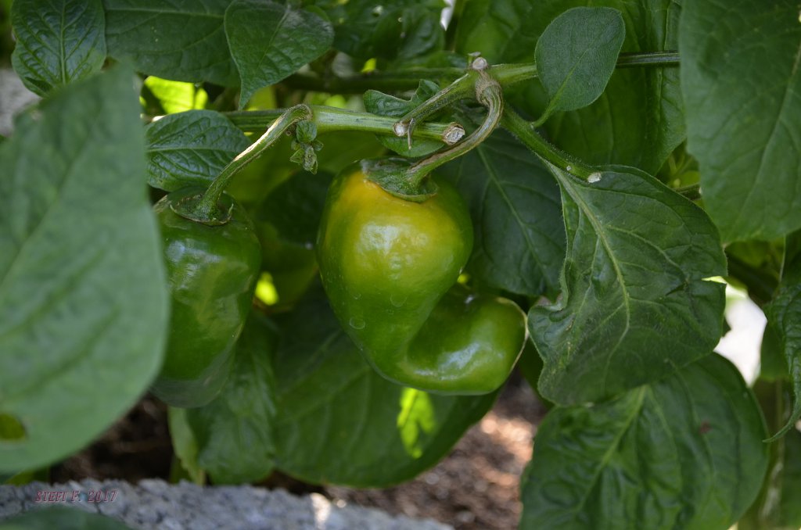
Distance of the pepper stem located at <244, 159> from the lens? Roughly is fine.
approx. 34 centimetres
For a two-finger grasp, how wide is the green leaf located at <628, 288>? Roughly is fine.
approx. 7 centimetres
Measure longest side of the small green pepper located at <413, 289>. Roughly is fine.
approx. 8 centimetres
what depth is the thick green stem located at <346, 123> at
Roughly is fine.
approx. 36 centimetres
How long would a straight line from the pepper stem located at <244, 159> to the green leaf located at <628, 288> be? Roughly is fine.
approx. 13 centimetres
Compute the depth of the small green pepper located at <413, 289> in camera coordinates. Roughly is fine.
approx. 37 centimetres
